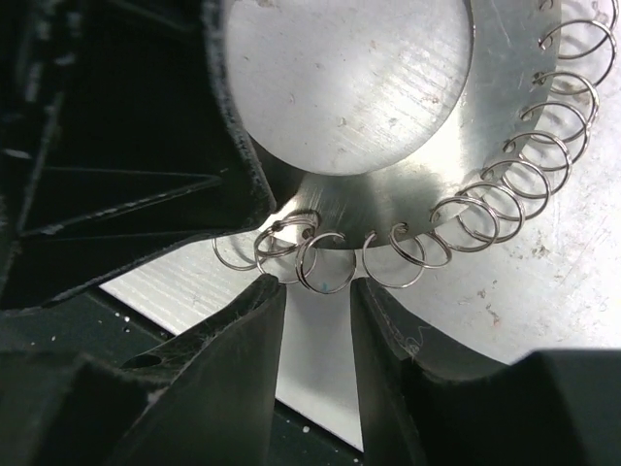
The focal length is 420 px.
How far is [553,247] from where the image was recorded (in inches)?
5.76

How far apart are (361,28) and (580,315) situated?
0.422ft

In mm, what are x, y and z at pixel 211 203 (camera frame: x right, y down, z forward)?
(-26, -8, 110)

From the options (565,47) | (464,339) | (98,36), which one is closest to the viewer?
(98,36)

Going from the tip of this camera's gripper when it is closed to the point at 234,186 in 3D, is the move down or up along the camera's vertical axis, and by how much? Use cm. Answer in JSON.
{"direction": "up", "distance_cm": 3.0}

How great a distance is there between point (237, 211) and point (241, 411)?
56mm

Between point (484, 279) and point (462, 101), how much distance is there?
64 mm

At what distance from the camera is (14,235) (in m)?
0.065

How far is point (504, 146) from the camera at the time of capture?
0.142m

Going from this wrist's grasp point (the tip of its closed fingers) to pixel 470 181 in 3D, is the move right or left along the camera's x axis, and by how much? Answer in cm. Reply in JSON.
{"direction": "right", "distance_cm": 5.4}

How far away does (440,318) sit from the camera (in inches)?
6.19

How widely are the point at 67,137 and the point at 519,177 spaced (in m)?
0.135

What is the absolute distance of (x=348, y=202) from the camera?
0.154 metres

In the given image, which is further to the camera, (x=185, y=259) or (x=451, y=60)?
(x=185, y=259)

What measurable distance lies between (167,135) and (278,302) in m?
0.077

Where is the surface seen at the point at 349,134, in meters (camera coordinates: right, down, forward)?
(0.014, -0.035, 0.149)

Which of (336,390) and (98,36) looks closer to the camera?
(98,36)

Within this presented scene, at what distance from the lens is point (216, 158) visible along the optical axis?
9.6 centimetres

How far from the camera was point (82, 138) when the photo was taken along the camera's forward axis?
74mm

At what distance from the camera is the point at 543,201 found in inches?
5.67

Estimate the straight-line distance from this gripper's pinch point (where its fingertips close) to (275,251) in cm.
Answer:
2.3

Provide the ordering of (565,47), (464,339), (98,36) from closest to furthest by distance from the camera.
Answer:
(98,36), (565,47), (464,339)

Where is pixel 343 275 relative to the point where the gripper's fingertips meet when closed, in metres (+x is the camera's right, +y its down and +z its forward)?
(0.011, -0.002, 0.011)

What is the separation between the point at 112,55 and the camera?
0.210 ft

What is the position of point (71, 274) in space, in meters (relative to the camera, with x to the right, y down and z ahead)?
(-0.049, 0.008, 0.087)

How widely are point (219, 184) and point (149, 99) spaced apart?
34 mm

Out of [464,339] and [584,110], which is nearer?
[584,110]
